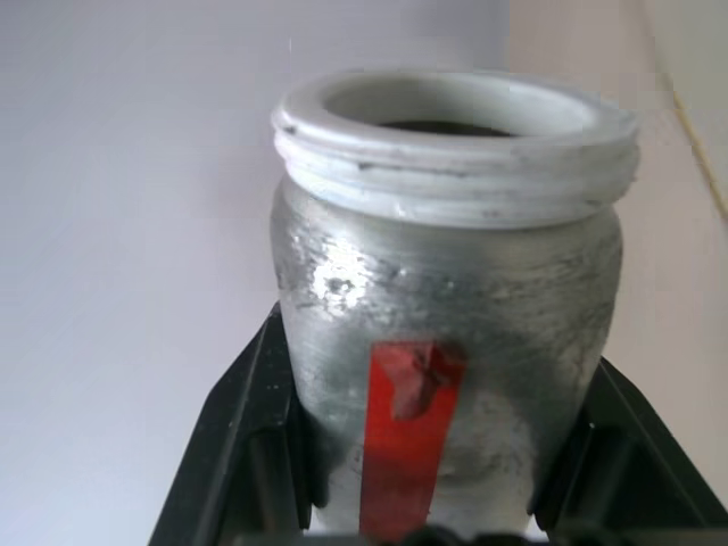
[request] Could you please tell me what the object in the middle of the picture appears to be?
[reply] It appears to be a silvery bottle or jar with a white rim and a red stripe.
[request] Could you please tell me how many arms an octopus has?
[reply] Eight arms
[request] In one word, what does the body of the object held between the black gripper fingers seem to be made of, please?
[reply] Metal
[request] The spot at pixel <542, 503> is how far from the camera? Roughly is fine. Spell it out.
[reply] Seven centimetres.
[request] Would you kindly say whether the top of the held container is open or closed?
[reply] It looks open
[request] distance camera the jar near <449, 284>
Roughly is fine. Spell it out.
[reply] Five centimetres.
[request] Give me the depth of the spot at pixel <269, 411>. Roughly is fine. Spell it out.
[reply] Six centimetres.
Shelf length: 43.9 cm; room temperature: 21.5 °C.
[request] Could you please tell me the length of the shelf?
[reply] The shelf is 43.9 cm long.
